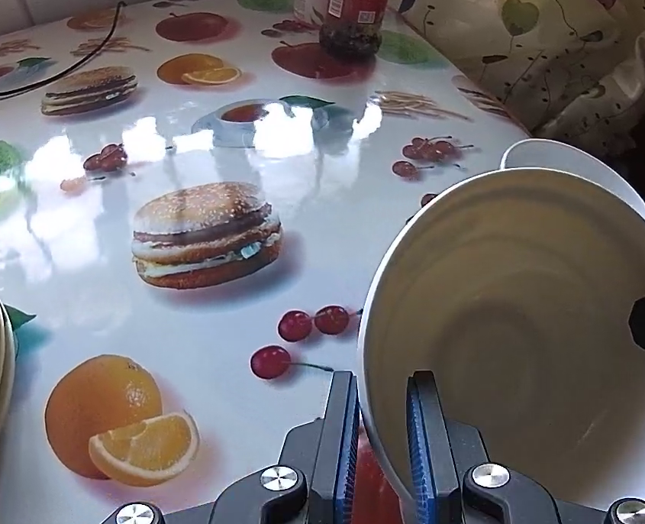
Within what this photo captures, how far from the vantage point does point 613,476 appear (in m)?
0.12

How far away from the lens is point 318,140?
0.35 metres

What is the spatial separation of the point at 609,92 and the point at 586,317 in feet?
1.77

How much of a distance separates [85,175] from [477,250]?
281 mm

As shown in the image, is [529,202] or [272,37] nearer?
[529,202]

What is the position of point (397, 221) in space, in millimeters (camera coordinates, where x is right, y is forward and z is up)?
(50, 309, 27)

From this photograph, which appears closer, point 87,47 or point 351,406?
point 351,406

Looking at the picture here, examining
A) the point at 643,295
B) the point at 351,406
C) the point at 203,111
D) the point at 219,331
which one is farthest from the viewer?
the point at 203,111

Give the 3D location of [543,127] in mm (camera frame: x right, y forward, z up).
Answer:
(297, 568, 186)

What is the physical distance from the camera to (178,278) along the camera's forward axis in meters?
0.26

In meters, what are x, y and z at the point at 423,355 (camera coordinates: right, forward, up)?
(0.030, 0.135, -0.028)

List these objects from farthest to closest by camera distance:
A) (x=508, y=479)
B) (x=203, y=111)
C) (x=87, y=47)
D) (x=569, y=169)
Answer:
(x=87, y=47) → (x=203, y=111) → (x=569, y=169) → (x=508, y=479)

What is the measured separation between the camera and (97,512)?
0.17 m

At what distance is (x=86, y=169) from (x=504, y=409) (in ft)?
1.01

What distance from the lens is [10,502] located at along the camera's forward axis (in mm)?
167

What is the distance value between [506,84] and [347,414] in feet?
1.92

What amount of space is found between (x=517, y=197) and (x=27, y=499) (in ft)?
0.81

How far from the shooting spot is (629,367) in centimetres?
13.1

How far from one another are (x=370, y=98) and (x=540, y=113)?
0.30 metres

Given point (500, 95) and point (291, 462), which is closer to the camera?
point (291, 462)

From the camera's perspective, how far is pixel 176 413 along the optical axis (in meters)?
0.21

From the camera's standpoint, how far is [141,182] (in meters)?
0.30

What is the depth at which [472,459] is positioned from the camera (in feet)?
0.26
